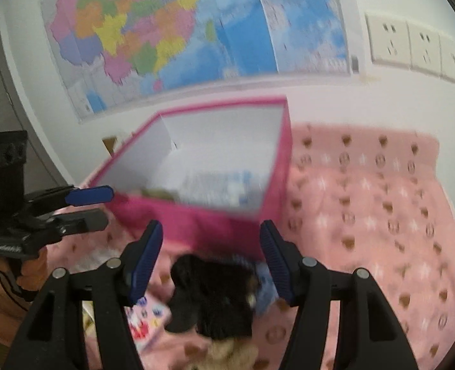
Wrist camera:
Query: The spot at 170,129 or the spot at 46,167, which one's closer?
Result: the spot at 170,129
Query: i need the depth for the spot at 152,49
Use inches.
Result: 13.0 inches
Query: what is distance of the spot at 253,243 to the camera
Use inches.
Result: 7.3 inches
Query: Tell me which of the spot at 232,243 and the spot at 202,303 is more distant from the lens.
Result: the spot at 232,243
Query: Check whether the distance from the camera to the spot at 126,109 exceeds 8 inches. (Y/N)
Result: Y
